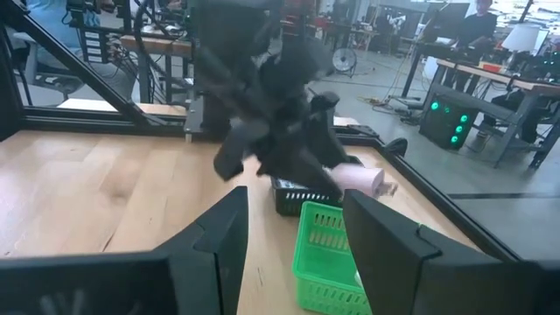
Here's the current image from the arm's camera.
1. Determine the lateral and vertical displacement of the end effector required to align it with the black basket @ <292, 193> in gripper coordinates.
You'd move 0.3 inches to the right and 4.8 inches down.
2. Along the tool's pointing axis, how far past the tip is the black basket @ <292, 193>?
Looks like 9.3 inches.
